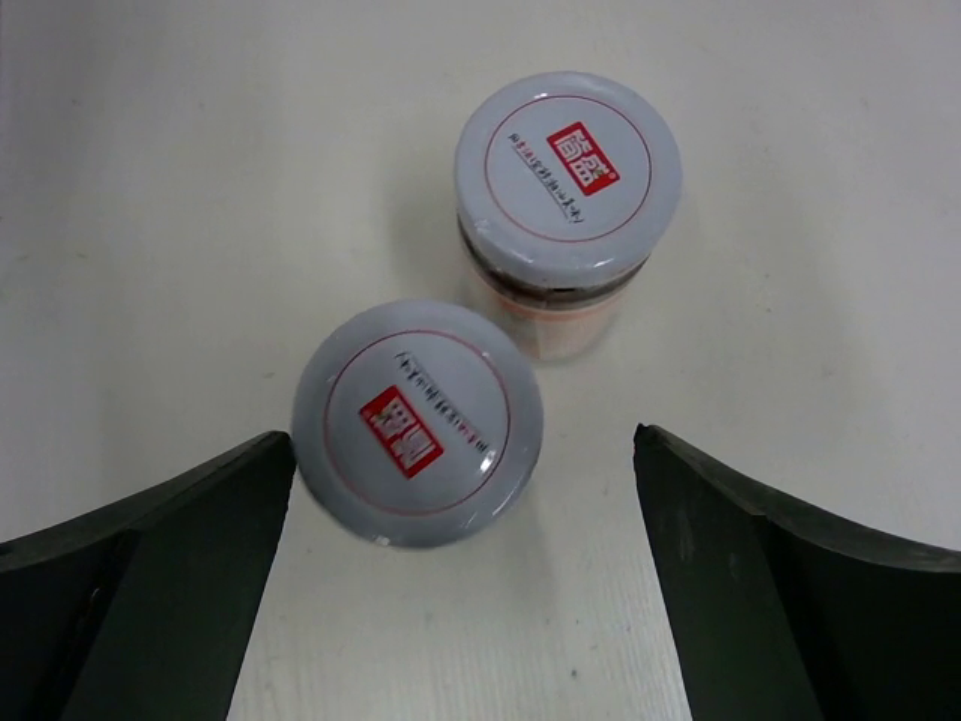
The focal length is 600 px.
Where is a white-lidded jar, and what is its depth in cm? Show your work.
Pixel: (565, 164)
Edge pixels: (456, 149), (645, 261)
Span in the image = sqrt((645 - 456)**2 + (261 - 149)**2) = 220 px
True span ~ 5.8 cm
Depth = focal length * true span / span in the image = 600 * 5.8 / 220 = 15.8 cm
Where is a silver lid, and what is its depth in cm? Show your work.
Pixel: (418, 413)
Edge pixels: (329, 511), (504, 335)
Span in the image = sqrt((504 - 329)**2 + (511 - 335)**2) = 248 px
True span ~ 5.9 cm
Depth = focal length * true span / span in the image = 600 * 5.9 / 248 = 14.3 cm
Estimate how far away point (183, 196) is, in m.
0.259
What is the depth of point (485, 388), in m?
0.144
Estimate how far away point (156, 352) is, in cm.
24.1
